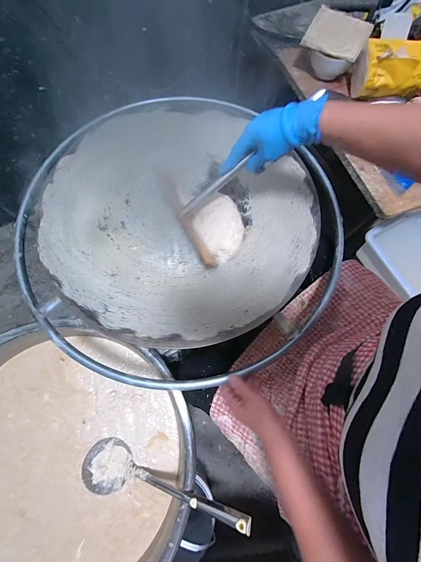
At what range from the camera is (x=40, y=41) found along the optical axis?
65.9cm

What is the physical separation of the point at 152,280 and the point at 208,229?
0.144 m

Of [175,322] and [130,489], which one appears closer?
[175,322]

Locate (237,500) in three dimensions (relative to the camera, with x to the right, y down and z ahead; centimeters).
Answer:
(9.0, 72.0, 81.0)

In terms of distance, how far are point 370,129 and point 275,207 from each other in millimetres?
210

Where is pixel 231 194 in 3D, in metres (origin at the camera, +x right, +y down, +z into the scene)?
(0.045, -0.182, 0.522)

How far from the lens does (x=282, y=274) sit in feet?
1.563

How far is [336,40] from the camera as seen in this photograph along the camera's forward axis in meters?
0.609

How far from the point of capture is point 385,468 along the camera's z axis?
0.205 metres

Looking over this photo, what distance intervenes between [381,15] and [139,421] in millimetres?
1361

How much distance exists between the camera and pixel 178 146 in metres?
0.554

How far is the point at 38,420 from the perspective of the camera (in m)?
0.585

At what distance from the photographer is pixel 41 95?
30.85 inches

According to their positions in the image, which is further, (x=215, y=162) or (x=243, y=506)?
(x=243, y=506)

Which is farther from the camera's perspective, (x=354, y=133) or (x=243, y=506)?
(x=243, y=506)

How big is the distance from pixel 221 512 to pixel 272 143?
650mm

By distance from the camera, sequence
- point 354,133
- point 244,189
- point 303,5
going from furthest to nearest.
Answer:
point 303,5, point 244,189, point 354,133

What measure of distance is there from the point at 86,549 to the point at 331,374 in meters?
0.625

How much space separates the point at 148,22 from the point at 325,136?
764 mm

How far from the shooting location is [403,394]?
0.725 feet

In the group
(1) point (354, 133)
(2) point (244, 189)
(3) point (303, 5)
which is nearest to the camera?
(1) point (354, 133)

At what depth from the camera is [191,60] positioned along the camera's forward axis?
843 millimetres

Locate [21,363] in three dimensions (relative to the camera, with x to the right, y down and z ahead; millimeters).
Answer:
(-473, 206, 618)
